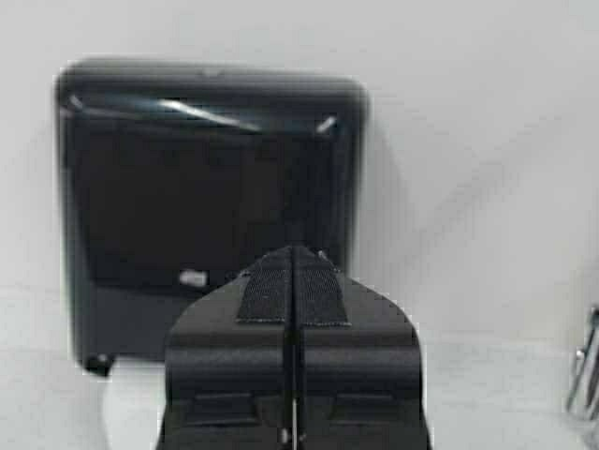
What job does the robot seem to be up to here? Getting a paper towel
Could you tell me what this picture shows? A black gripper points toward a dark, glossy dispenser mounted on a pale wall, with something white below it and a shiny metallic object at the right edge.
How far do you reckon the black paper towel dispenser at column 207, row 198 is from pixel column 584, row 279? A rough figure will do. I'd say 20 inches.
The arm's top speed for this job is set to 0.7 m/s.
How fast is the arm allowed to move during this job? It may move at up to 0.7 m/s.
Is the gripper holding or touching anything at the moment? The gripper's fingers look closed together, and no object can be seen held between them.
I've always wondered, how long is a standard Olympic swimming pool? An Olympic swimming pool is 50 metres long.
